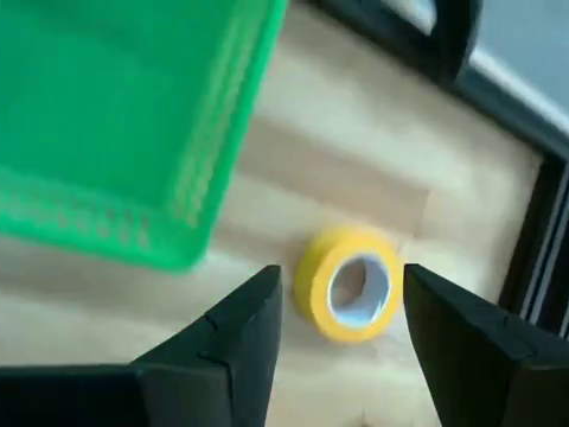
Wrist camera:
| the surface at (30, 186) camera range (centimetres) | 17.0 |
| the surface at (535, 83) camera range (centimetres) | 28.2 |
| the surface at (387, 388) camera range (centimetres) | 26.0 |
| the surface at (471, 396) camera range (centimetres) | 6.9 |
